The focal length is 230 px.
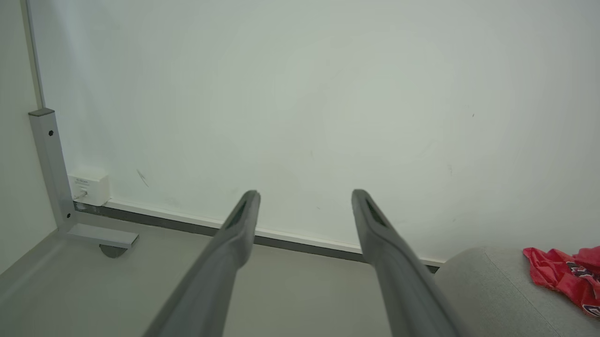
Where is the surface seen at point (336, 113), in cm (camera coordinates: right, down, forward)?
(10.2, -12.4, 59.5)

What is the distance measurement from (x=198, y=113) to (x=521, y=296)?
797 millimetres

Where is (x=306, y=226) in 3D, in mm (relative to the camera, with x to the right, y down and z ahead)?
(32, 212, 754)

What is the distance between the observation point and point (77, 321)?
0.45m

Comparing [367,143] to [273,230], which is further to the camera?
[273,230]

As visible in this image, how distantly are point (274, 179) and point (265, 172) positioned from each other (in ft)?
0.11

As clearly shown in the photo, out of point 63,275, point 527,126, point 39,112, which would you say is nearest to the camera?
point 39,112

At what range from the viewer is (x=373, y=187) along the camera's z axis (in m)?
0.69

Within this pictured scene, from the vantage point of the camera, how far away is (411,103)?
0.59 m

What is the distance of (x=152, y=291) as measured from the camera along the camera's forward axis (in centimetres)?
54.9

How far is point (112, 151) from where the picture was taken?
617 millimetres

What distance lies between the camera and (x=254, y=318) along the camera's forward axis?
562 millimetres

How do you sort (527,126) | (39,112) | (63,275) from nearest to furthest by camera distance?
1. (39,112)
2. (63,275)
3. (527,126)

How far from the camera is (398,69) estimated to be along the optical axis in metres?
0.55

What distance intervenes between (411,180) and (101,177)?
2.907 feet

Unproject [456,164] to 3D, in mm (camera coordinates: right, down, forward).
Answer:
(474, 7, 673)

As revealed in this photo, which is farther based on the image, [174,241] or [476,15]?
[174,241]

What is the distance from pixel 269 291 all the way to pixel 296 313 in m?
0.09

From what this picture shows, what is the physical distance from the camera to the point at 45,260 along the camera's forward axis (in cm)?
53.2

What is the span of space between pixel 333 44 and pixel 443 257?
84.5 cm

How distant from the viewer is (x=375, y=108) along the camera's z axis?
0.59 metres

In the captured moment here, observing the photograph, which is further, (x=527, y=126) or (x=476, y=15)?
(x=527, y=126)

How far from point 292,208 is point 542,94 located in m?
0.77
